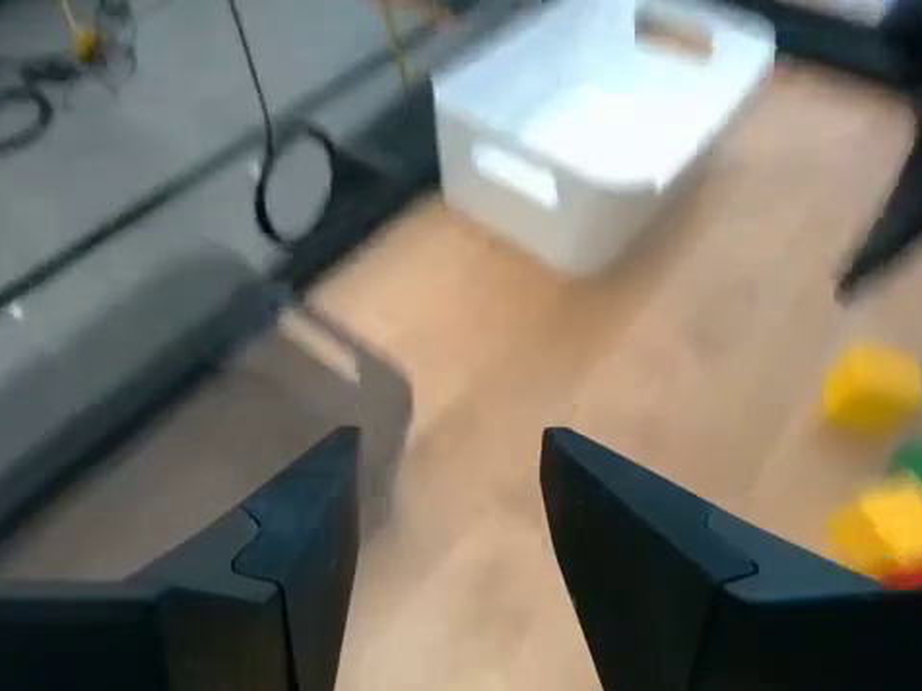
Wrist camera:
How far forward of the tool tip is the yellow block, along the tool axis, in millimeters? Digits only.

182

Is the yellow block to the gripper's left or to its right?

right

